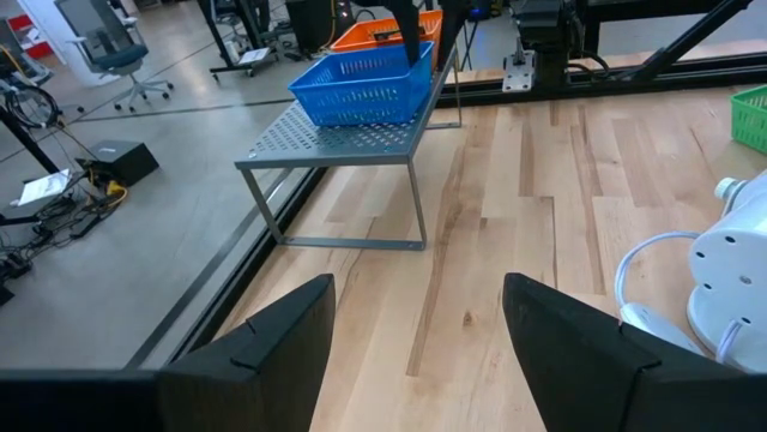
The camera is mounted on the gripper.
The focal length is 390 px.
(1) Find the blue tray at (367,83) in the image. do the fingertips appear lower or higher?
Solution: Lower.
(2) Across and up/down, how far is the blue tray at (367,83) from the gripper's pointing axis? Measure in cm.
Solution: Left 3 cm and up 5 cm.
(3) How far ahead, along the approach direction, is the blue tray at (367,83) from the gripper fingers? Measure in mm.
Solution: 347 mm.
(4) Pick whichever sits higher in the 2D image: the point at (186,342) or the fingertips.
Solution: The fingertips.
